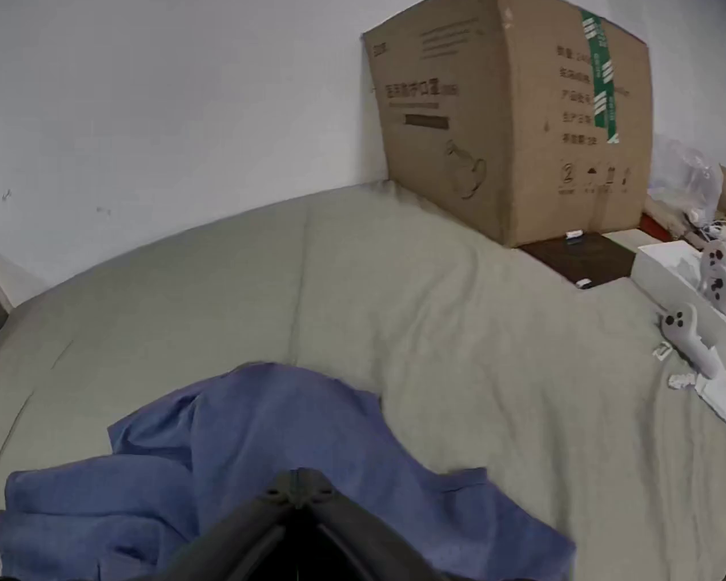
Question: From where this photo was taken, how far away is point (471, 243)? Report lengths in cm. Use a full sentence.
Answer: The distance between the lens and point (471, 243) is 59.5 centimeters.

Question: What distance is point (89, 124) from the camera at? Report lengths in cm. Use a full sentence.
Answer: Point (89, 124) sits 64.9 centimeters from the camera.

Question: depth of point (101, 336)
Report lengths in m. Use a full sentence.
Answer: The camera is separated from point (101, 336) by 0.456 meters.

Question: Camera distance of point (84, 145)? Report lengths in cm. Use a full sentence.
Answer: The distance from the camera to point (84, 145) is 67.0 centimeters.

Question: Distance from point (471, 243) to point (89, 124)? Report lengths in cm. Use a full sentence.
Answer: As the crow flies, point (89, 124) to point (471, 243) is 106.2 centimeters.

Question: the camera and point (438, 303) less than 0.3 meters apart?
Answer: No.

